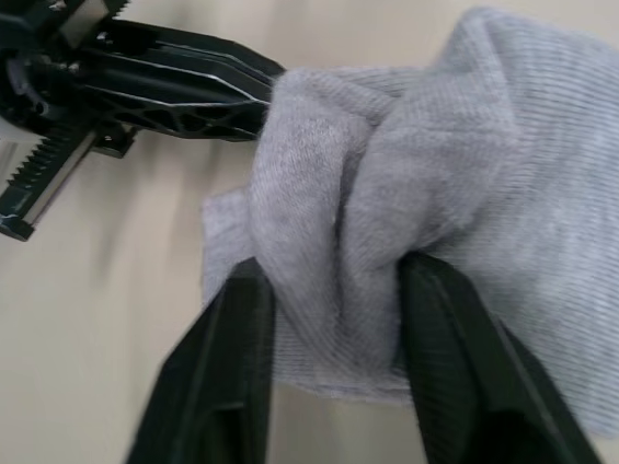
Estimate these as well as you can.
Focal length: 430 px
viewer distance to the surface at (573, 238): 0.083 m.
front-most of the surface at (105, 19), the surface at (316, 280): The surface at (316, 280).
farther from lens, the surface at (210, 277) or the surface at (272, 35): The surface at (272, 35).
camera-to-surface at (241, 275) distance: 0.081 m.
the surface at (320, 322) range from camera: 0.087 m.
